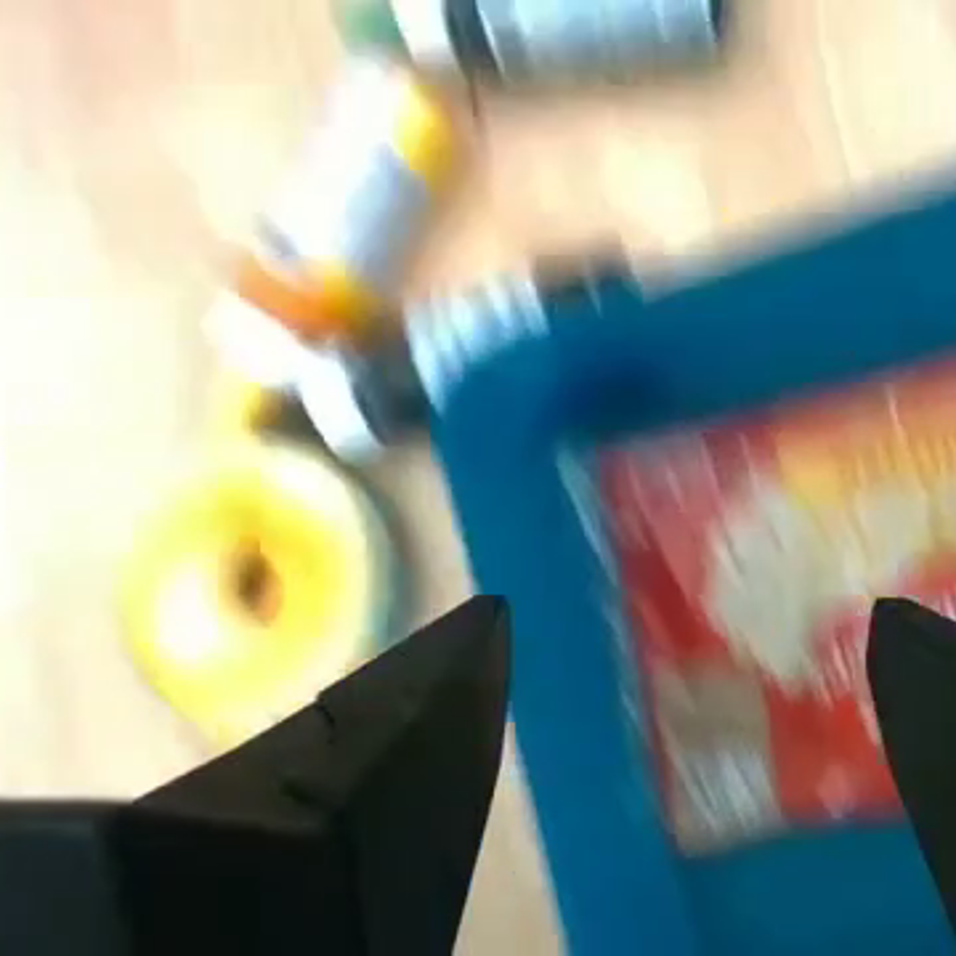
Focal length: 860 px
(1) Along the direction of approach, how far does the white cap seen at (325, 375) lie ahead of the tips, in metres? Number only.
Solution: 0.15
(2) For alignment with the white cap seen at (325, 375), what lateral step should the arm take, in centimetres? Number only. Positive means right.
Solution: -9
